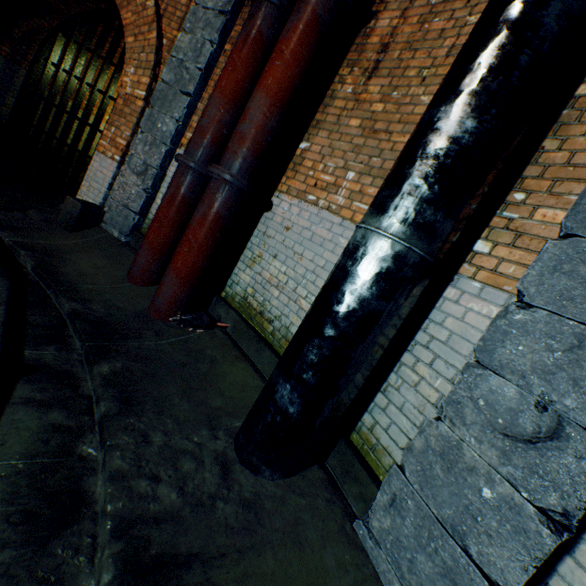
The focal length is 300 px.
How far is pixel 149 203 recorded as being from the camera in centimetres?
470

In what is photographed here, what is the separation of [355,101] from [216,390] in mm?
3348

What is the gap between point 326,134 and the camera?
3442mm

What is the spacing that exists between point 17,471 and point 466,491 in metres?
2.32

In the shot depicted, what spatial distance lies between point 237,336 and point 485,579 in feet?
8.95

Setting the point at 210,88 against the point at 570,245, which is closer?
the point at 570,245

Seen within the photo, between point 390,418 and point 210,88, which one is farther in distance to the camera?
point 210,88

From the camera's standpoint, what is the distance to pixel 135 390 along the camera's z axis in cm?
243

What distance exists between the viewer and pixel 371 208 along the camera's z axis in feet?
6.62

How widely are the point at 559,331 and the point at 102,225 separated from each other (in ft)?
18.6

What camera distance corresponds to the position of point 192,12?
171 inches

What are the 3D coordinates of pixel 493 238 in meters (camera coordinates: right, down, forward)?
(1.32, -0.36, 1.99)

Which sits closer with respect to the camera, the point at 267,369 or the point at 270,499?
the point at 270,499

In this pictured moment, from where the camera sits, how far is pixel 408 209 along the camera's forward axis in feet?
5.94

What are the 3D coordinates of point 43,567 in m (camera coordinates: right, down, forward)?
(-1.11, 1.22, 1.33)

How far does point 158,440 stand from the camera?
2103 mm

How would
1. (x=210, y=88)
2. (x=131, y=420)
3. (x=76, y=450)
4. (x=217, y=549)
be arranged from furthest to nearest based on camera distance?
(x=210, y=88), (x=131, y=420), (x=76, y=450), (x=217, y=549)

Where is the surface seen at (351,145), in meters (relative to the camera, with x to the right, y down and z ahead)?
(0.62, -1.57, 3.19)

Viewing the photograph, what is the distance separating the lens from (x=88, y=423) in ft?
6.85

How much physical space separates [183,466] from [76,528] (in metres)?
0.61

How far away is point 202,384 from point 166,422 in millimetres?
554

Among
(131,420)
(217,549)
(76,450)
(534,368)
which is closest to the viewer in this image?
(534,368)

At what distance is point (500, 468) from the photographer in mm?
1387
